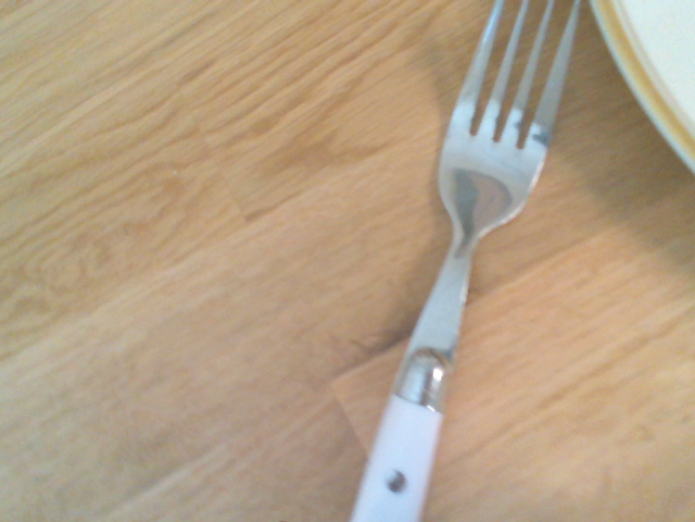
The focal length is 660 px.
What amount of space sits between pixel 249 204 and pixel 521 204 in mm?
78

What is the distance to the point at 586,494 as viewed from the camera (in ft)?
0.553

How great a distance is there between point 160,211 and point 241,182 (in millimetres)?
26

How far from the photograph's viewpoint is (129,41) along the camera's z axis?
8.18 inches

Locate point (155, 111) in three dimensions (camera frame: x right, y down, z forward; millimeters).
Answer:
(-59, -44, 202)

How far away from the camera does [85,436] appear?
0.188 meters

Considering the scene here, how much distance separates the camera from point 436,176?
18.8 cm

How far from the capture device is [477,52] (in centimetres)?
19.3

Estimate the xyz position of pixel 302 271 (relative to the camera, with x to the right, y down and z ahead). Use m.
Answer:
(-0.013, 0.005, 0.188)

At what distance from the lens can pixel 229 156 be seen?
0.197 meters

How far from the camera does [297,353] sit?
18.4 centimetres

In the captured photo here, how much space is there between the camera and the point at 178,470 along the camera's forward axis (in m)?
0.183

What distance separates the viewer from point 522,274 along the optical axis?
180 millimetres

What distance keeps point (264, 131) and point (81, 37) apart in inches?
2.70

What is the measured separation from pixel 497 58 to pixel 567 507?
4.86 inches

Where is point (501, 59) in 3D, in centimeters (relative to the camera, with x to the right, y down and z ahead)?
(4.4, -5.6, 19.1)
